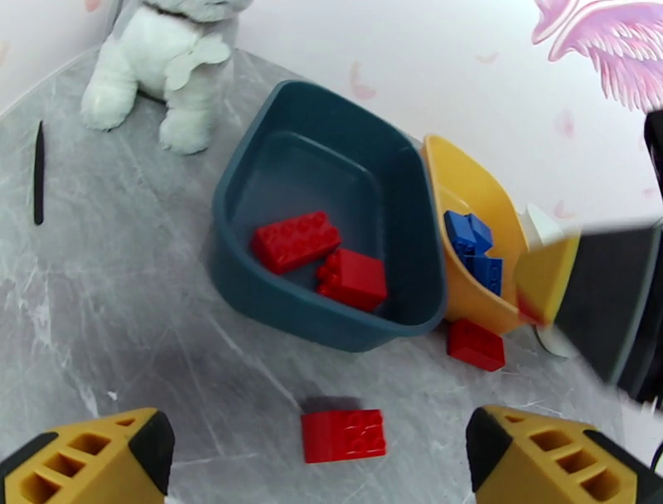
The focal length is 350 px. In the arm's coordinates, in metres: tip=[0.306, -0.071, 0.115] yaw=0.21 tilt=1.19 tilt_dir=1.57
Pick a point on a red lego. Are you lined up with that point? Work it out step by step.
Red lego: pixel (335, 436)
Spot straight below the gripper: (233, 454)
Offset right in the image ≈ 0.054 m
Offset up in the image ≈ 0.015 m
Image right, in the arm's axes = (cos(yaw), sin(yaw)) = (cos(0.21), sin(0.21)) = (0.978, 0.208)
Image up, in the arm's axes = (-sin(yaw), cos(yaw)) = (-0.208, 0.978)
Move = offset right × image right + offset up × image up = 0.054 × (0.978, 0.208) + 0.015 × (-0.208, 0.978) = (0.050, 0.026) m
Target = tip + move = (0.306, -0.071) + (0.050, 0.026) = (0.356, -0.045) m
Length of the move = √(0.050² + 0.026²) = 0.056 m
Lined up (within 0.02 m)? 0.056 ≥ 0.02, so no
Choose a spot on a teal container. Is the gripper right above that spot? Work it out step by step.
Teal container: pixel (314, 152)
Spot straight below the gripper: (233, 454)
Offset right in the image ≈ 0.042 m
Offset up in the image ≈ 0.288 m
Image right, in the arm's axes = (cos(yaw), sin(yaw)) = (cos(0.21), sin(0.21)) = (0.978, 0.208)
Image up, in the arm's axes = (-sin(yaw), cos(yaw)) = (-0.208, 0.978)
Move = offset right × image right + offset up × image up = 0.042 × (0.978, 0.208) + 0.288 × (-0.208, 0.978) = (-0.019, 0.290) m
Target = tip + move = (0.306, -0.071) + (-0.019, 0.290) = (0.287, 0.219) m
Length of the move = √((-0.019)² + 0.290²) = 0.291 m
Lined up (within 0.02 m)? 0.291 ≥ 0.02, so no
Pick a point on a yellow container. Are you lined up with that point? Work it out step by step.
Yellow container: pixel (463, 187)
Spot straight below the gripper: (233, 454)
Offset right in the image ≈ 0.257 m
Offset up in the image ≈ 0.333 m
Image right, in the arm's axes = (cos(yaw), sin(yaw)) = (cos(0.21), sin(0.21)) = (0.978, 0.208)
Image up, in the arm's axes = (-sin(yaw), cos(yaw)) = (-0.208, 0.978)
Move = offset right × image right + offset up × image up = 0.257 × (0.978, 0.208) + 0.333 × (-0.208, 0.978) = (0.182, 0.379) m
Target = tip + move = (0.306, -0.071) + (0.182, 0.379) = (0.488, 0.308) m
Length of the move = √(0.182² + 0.379²) = 0.420 m
Lined up (within 0.02 m)? 0.420 ≥ 0.02, so no
